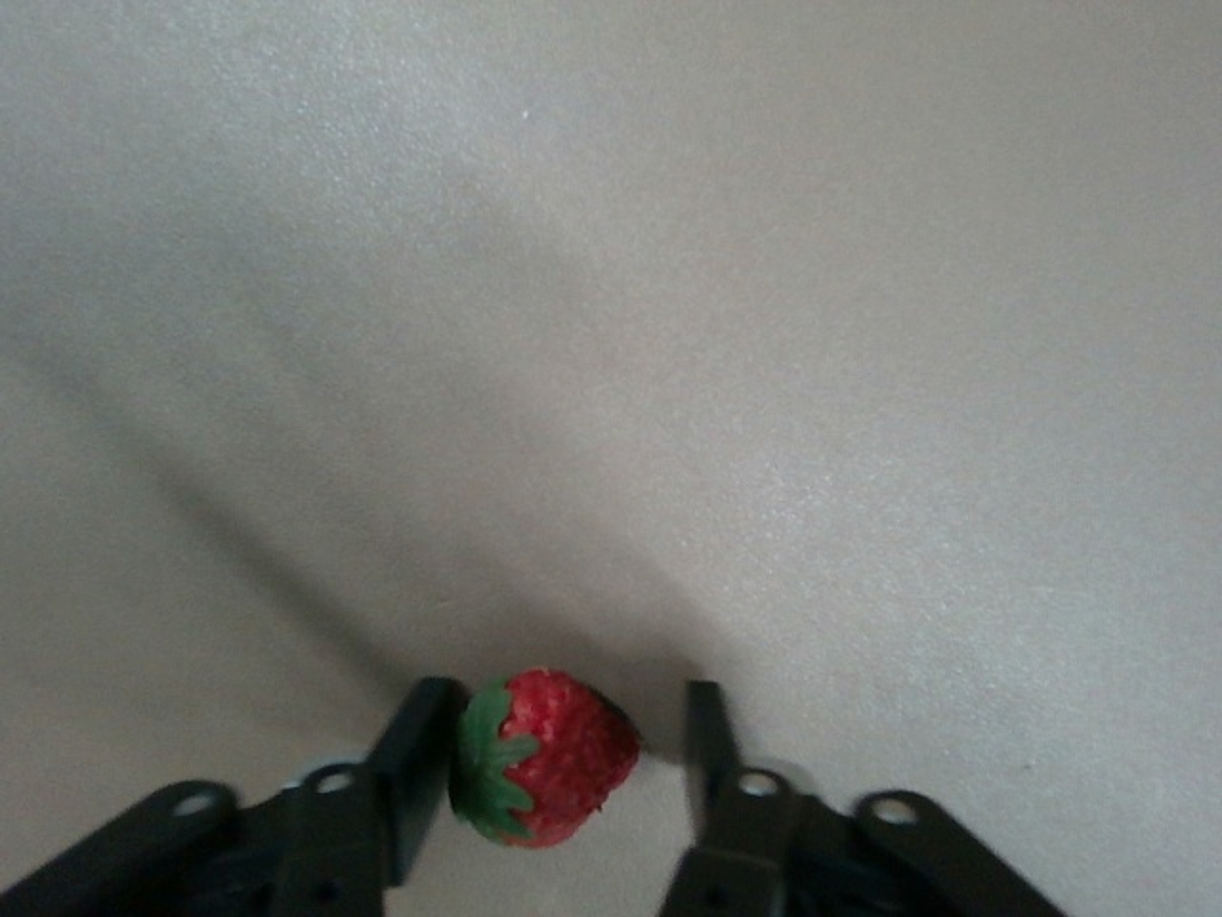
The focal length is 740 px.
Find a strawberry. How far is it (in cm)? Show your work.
Position in the image: (545, 757)
Endpoints: (476, 830), (589, 689)
Span in pixels = sqrt((589 - 476)^2 + (830 - 689)^2) = 181 px
True span ≈ 3.2 cm
Depth = focal length * true span / span in pixels = 740 * 3.2 / 181 = 13.1 cm
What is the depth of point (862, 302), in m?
0.149
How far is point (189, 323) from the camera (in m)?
0.145
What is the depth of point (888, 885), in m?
0.100
